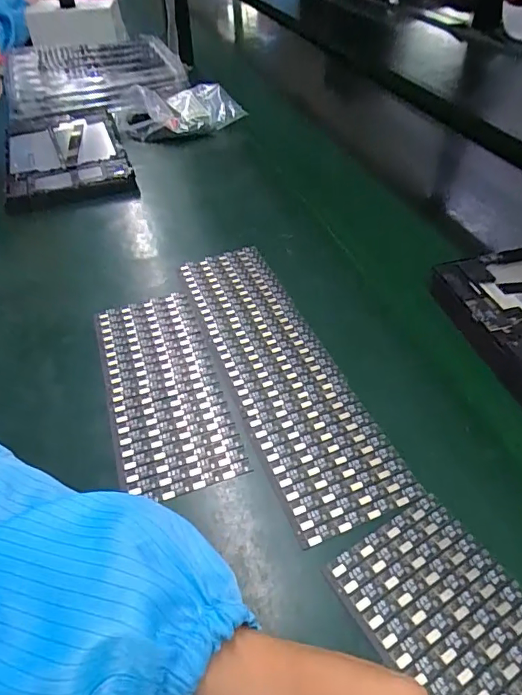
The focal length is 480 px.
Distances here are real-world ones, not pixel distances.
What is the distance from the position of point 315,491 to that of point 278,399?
0.076m

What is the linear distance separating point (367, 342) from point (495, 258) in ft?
0.503

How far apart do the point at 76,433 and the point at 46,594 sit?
0.164 meters

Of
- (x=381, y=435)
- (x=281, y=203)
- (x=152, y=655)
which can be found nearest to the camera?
(x=152, y=655)

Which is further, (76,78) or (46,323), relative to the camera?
(76,78)

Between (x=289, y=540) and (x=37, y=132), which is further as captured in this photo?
(x=37, y=132)

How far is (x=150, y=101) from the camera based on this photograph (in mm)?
657

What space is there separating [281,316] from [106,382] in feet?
0.498

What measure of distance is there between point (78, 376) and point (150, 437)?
87mm

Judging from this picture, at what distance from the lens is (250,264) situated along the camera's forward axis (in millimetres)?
464

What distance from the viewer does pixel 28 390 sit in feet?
1.205

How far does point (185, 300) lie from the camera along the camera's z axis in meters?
0.429

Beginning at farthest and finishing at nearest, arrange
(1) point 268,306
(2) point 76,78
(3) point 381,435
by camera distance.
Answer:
(2) point 76,78, (1) point 268,306, (3) point 381,435

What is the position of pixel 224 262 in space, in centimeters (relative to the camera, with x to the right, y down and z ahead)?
(-3.5, -8.3, 46.8)

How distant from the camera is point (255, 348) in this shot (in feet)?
1.265

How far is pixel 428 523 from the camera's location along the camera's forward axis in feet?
0.926

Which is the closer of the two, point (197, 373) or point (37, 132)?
point (197, 373)

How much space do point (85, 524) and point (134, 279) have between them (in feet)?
0.984

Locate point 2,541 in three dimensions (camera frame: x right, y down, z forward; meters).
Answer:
(-0.110, 0.082, 0.204)

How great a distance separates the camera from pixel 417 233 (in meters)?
1.010

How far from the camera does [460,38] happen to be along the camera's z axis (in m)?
1.198

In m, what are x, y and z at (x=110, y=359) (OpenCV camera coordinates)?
(-0.121, 0.010, 0.385)

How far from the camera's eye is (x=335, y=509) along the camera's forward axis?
290mm
